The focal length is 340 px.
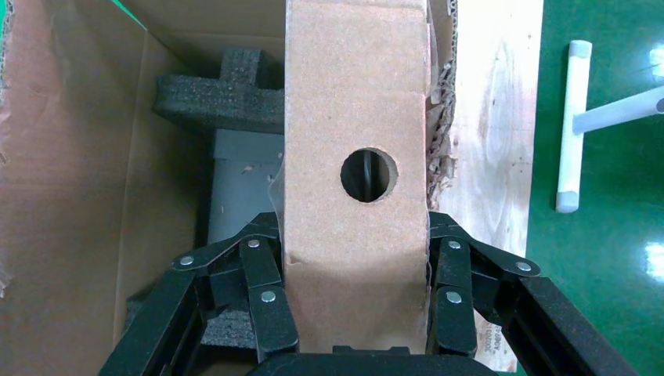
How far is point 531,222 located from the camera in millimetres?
1220

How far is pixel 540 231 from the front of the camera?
4.006ft

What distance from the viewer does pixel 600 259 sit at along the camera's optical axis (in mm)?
1225

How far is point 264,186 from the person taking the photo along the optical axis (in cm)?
47.6

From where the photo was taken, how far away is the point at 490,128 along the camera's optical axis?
3.552ft

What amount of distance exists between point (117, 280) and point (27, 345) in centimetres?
10.2

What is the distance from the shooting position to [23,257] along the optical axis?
25.0 cm

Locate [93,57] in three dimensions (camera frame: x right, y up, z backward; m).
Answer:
(-0.212, 0.118, -0.298)

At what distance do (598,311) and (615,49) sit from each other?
0.935 meters

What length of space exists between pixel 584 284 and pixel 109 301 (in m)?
1.459

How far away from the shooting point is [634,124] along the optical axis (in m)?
1.201

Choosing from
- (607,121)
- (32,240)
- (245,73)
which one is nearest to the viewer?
(32,240)

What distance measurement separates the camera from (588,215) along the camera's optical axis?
1218 mm

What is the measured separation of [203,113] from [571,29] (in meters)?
1.349

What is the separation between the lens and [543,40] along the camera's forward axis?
118.4cm

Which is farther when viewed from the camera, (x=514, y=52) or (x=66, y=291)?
(x=514, y=52)

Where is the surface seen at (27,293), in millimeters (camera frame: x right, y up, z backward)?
(-230, -76, -254)

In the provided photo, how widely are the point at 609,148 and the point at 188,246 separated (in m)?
1.410

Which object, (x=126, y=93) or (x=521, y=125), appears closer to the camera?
(x=126, y=93)

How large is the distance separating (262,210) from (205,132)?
0.433 ft

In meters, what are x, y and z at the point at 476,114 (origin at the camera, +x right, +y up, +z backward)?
(0.451, 0.244, -1.079)

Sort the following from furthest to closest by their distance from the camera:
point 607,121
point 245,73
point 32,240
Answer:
1. point 607,121
2. point 245,73
3. point 32,240
